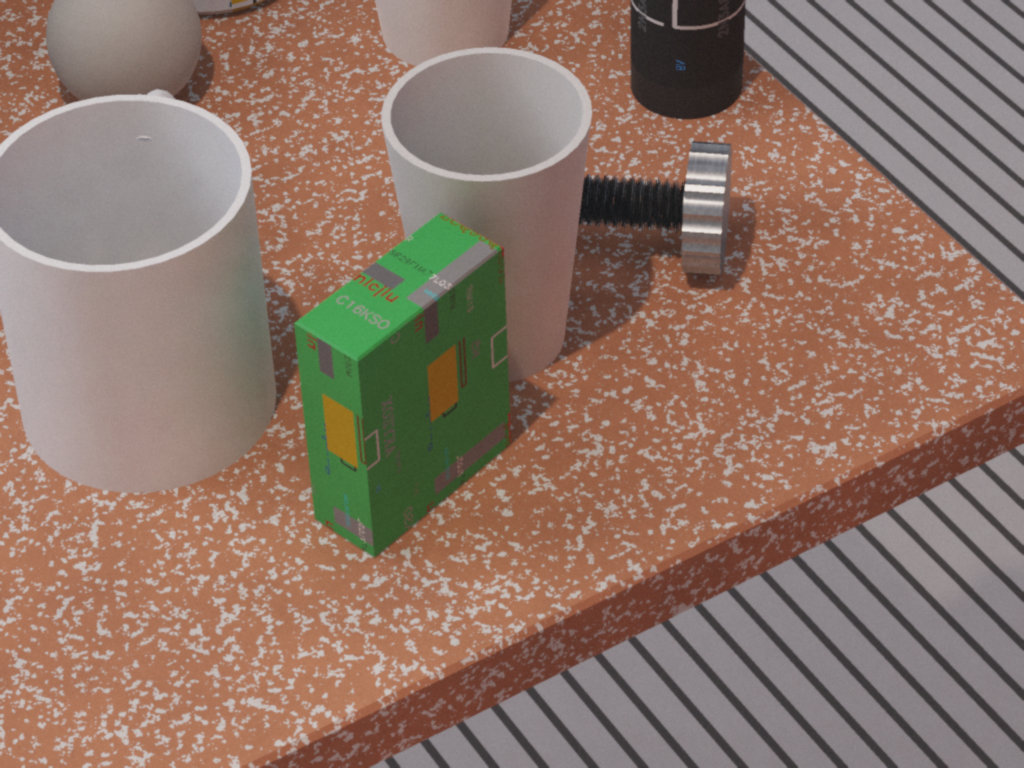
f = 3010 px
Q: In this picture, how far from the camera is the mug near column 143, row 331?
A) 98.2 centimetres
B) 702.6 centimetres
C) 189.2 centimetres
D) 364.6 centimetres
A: A)
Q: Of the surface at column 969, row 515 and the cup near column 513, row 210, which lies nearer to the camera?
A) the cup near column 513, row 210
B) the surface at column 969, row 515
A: A)
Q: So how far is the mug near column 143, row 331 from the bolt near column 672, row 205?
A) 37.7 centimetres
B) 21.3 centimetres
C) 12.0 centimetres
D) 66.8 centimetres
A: B)
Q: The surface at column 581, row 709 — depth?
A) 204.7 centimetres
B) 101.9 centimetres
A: A)
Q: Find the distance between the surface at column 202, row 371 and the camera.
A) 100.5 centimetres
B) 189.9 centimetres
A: A)
